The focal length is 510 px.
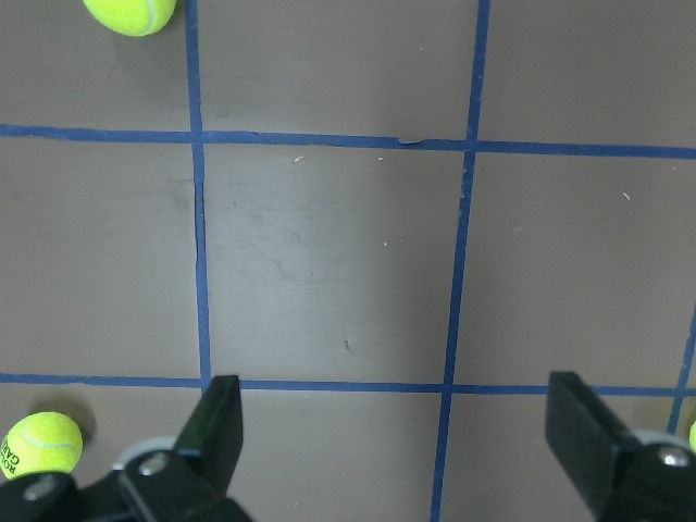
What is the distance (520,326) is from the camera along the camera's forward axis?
49.2cm

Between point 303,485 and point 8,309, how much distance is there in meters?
0.337

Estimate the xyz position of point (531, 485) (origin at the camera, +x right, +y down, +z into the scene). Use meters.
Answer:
(0.186, 0.241, 0.540)

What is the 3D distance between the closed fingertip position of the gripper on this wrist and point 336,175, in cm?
31.4

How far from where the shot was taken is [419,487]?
0.537 meters

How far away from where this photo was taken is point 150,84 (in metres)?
0.427

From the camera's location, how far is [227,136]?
1.442 ft

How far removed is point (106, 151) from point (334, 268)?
22.4 cm

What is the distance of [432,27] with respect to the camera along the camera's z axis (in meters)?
0.421

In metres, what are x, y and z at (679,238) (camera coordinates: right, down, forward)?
(0.301, -0.019, 0.473)

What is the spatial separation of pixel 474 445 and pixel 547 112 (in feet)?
1.095

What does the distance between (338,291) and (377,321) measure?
4.8 centimetres

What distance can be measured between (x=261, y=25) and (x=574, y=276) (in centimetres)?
35.8

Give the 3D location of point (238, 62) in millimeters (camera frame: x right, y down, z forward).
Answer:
(-98, -164, 424)

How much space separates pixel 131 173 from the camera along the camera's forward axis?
1.462 ft

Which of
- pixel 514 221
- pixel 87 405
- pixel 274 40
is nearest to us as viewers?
pixel 274 40

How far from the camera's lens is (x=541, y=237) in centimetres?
47.0

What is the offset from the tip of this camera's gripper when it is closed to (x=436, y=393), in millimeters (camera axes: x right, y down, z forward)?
(69, 95, 350)

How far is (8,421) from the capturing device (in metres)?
0.506

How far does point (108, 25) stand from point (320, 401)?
0.374 metres

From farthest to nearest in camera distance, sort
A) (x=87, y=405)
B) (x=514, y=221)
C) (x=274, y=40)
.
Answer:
(x=87, y=405) > (x=514, y=221) > (x=274, y=40)

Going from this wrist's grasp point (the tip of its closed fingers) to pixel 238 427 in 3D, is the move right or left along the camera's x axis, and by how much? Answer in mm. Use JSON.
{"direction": "left", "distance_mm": 44}

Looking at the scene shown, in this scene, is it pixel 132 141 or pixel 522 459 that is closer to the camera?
pixel 132 141

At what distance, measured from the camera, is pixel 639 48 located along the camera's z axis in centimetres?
42.9

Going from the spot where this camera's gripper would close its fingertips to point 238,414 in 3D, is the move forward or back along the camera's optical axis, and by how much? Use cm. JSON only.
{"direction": "back", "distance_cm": 1.9}

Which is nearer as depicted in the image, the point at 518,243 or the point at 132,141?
the point at 132,141

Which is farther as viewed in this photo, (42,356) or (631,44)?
(42,356)
